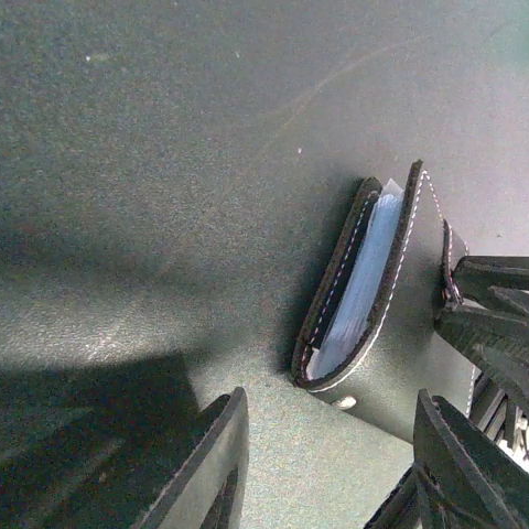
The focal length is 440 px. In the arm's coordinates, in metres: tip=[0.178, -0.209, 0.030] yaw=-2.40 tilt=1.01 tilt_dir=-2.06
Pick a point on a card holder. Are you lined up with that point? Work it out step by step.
Card holder: at (398, 358)
Spot straight below the gripper: (248, 388)
Offset right in the picture ≈ 0.044 m
Offset up in the picture ≈ -0.001 m
Picture right, in the arm's axes = (cos(yaw), sin(yaw)) = (cos(-2.40), sin(-2.40)) = (-0.737, -0.675)
Picture up, in the arm's axes = (-sin(yaw), cos(yaw)) = (0.675, -0.737)
Move = offset right × picture right + offset up × picture up = 0.044 × (-0.737, -0.675) + (-0.001) × (0.675, -0.737) = (-0.033, -0.029) m
New position = tip + move = (0.178, -0.209) + (-0.033, -0.029) = (0.145, -0.238) m
Distance to move = √((-0.033)² + (-0.029)²) = 0.044 m
Lined up (within 0.02 m)? 0.044 ≥ 0.02, so no
